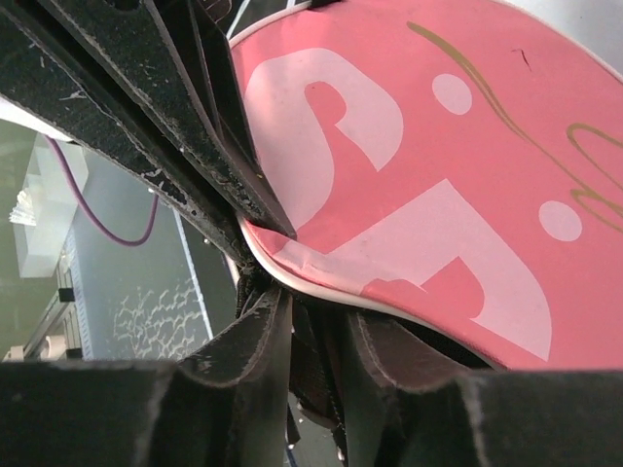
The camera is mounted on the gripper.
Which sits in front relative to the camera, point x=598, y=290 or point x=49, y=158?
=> point x=598, y=290
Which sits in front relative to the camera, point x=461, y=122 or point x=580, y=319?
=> point x=580, y=319
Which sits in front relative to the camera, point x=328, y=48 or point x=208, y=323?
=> point x=328, y=48
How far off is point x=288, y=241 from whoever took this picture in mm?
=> about 125mm
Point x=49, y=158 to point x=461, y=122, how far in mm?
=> about 863mm
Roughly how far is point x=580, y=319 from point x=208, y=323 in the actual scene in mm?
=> about 412mm
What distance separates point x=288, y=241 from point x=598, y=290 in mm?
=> about 125mm
